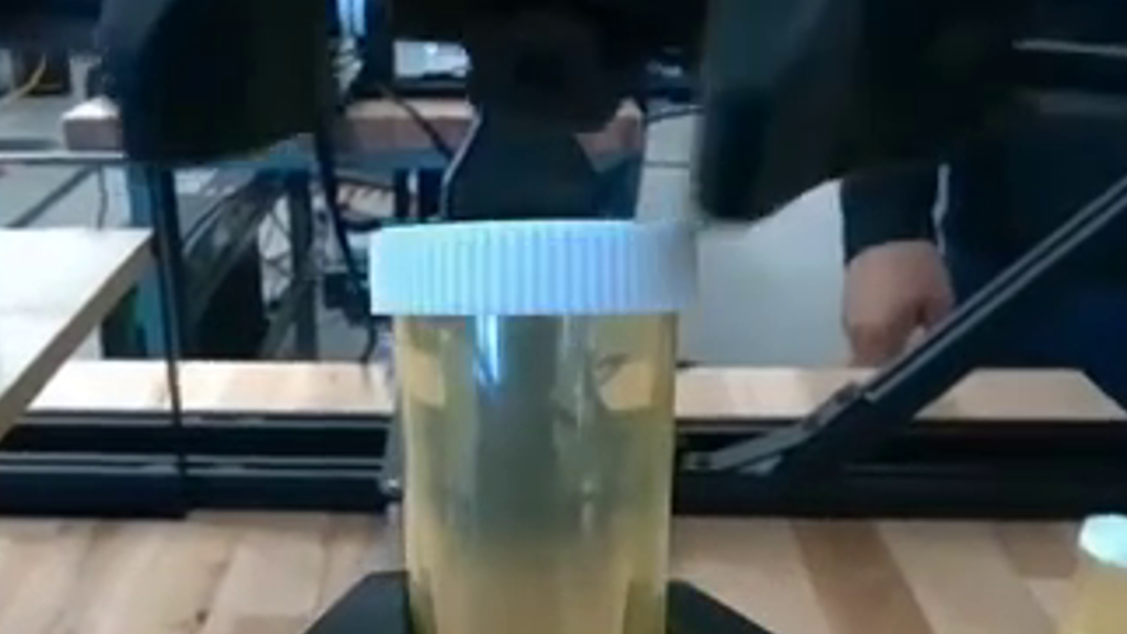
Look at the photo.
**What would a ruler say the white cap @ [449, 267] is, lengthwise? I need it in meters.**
0.026m

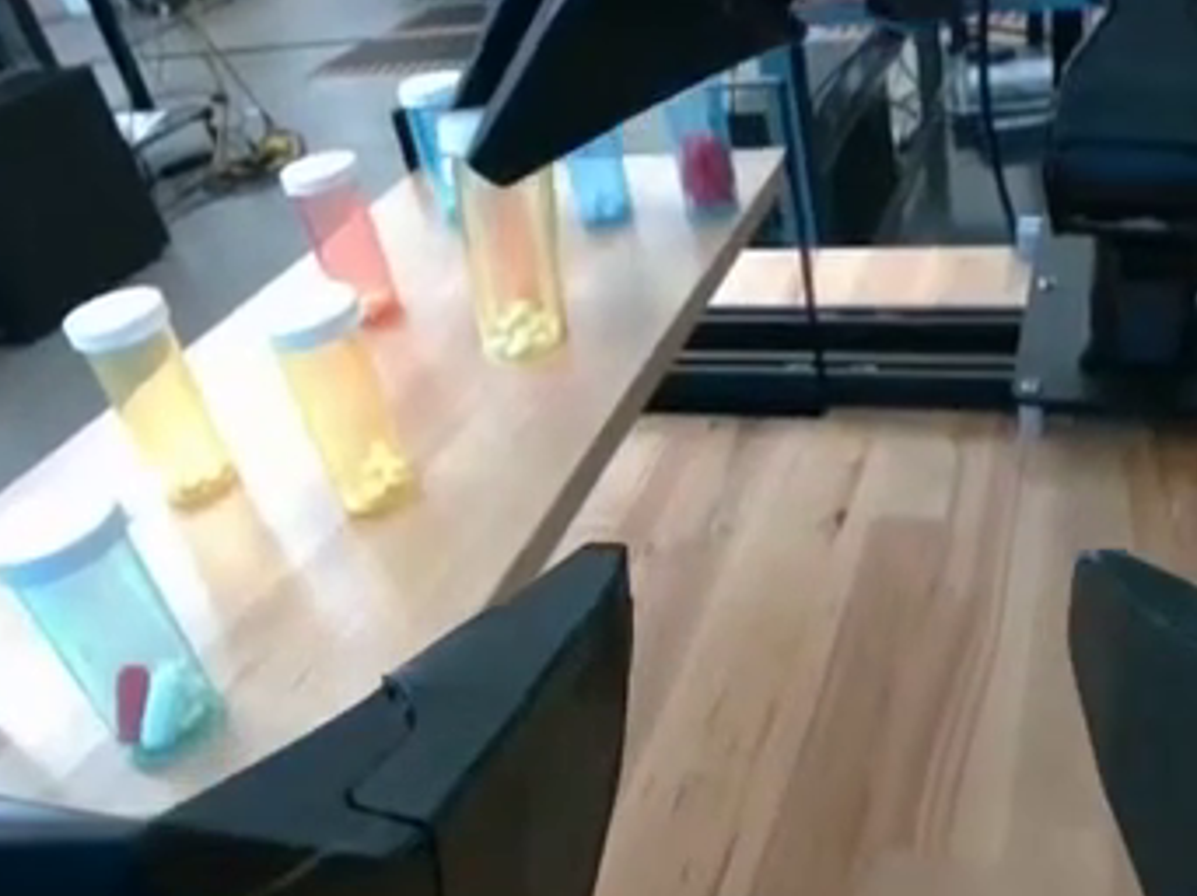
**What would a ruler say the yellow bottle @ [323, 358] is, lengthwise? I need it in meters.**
0.065m

